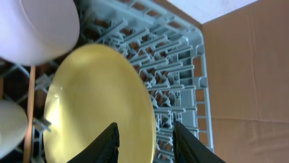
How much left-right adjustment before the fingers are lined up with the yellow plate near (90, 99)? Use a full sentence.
I need to move sideways to line up with the yellow plate near (90, 99), and the move is 6.8 cm to the left.

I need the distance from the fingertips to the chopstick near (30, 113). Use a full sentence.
The gap from the gripper tips to the chopstick near (30, 113) is around 19.0 cm.

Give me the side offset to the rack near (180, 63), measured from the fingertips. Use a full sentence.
The off-center distance of the rack near (180, 63) from the gripper centerline is 9.8 cm to the right.

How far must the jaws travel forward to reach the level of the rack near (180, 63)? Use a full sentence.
Along where the gripper points, the separation between its tips and the rack near (180, 63) is 30.4 cm.

